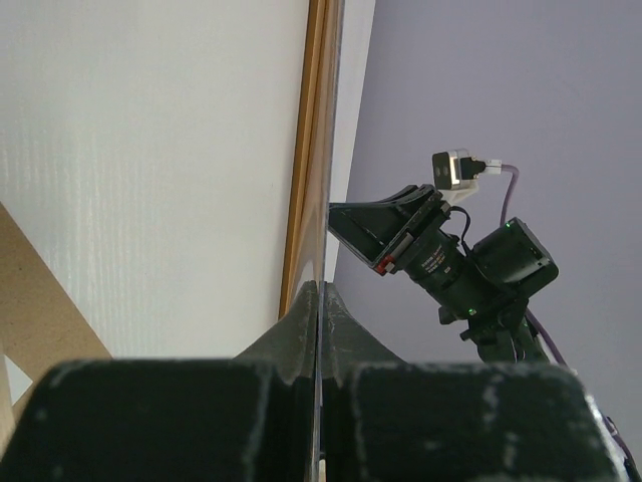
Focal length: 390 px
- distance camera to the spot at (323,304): 4.6 inches
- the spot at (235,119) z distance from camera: 9.2 inches
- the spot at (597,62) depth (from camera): 25.9 inches
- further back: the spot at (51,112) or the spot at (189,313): the spot at (189,313)
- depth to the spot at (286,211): 14.7 inches
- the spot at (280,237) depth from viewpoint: 14.6 inches
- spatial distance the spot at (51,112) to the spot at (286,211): 10.4 inches
